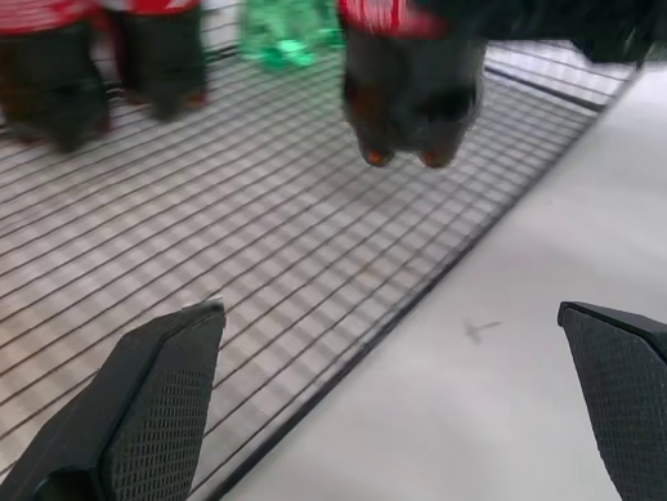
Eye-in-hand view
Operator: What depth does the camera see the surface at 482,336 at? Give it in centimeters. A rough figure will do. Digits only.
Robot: 22
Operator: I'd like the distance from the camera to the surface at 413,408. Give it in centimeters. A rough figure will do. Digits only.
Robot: 19
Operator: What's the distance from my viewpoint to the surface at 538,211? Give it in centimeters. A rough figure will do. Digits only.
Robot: 28
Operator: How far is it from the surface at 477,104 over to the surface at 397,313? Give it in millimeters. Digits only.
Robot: 93
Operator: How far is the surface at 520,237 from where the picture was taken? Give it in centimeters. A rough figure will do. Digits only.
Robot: 27
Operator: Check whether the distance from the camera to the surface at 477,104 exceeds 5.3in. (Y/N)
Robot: Y
